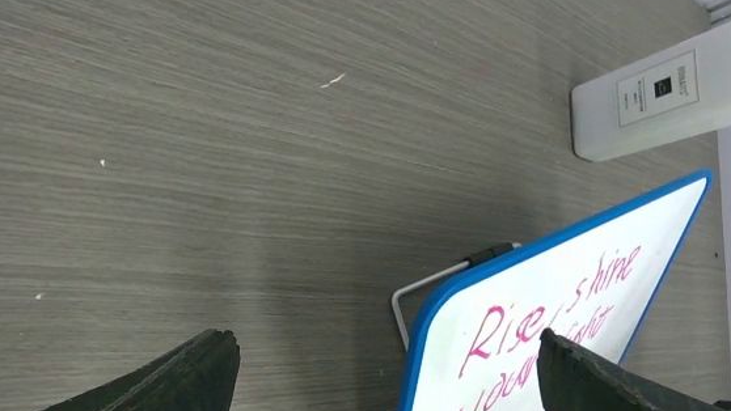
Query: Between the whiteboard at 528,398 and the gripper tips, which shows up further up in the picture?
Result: the gripper tips
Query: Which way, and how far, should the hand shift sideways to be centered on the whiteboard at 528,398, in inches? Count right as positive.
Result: 3.6
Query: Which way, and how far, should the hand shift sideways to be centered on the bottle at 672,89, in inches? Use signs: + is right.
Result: 9.6
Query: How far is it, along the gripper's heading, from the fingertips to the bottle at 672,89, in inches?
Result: 12.9
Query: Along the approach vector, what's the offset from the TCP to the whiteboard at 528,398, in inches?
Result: 3.1
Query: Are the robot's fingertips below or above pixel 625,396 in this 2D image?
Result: above
